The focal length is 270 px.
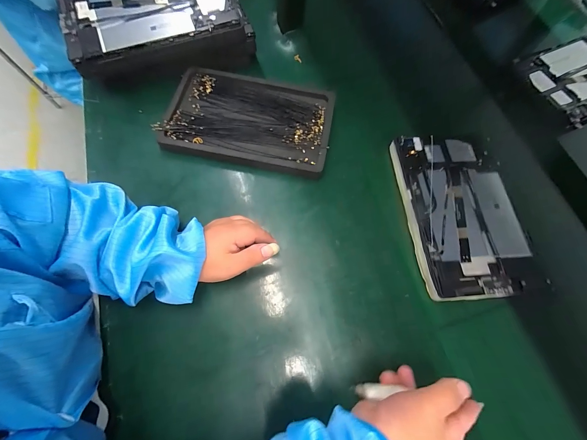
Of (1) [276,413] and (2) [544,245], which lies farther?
(2) [544,245]

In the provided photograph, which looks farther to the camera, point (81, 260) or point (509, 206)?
point (509, 206)

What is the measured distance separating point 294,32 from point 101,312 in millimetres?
546

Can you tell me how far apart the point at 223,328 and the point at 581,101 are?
2.257ft

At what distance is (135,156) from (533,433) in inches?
24.94

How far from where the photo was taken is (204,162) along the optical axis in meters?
0.403

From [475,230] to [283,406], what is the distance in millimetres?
328

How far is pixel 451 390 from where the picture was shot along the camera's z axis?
9.26 inches

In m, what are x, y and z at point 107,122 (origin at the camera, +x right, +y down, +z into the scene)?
(-0.290, -0.152, 0.414)

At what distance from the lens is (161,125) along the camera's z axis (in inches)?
15.26

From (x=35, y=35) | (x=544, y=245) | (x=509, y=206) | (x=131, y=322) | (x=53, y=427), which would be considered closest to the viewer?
(x=53, y=427)

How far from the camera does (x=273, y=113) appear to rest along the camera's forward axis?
16.65 inches

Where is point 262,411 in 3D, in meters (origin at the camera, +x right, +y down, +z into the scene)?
(-0.034, 0.206, 0.285)

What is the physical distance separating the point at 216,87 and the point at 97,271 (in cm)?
32.2

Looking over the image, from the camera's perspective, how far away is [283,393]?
29.3 cm

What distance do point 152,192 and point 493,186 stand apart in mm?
493

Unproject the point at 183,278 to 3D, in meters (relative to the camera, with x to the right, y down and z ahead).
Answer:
(-0.114, 0.061, 0.276)

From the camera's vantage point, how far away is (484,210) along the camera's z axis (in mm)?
375

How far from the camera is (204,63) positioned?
43.2 centimetres

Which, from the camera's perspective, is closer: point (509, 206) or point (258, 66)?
point (509, 206)

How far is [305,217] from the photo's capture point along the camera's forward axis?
37.3 centimetres

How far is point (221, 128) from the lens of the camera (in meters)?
0.406

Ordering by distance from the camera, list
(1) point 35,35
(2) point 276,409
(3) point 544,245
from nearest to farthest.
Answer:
(2) point 276,409 → (3) point 544,245 → (1) point 35,35
